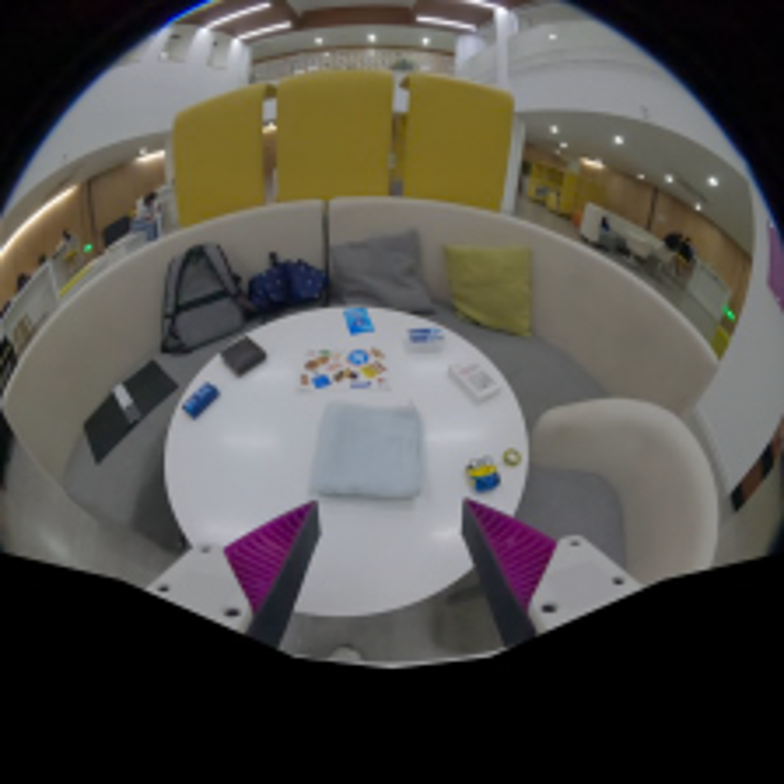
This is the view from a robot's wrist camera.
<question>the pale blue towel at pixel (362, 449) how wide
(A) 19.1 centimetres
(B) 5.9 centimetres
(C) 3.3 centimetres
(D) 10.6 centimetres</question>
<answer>(A)</answer>
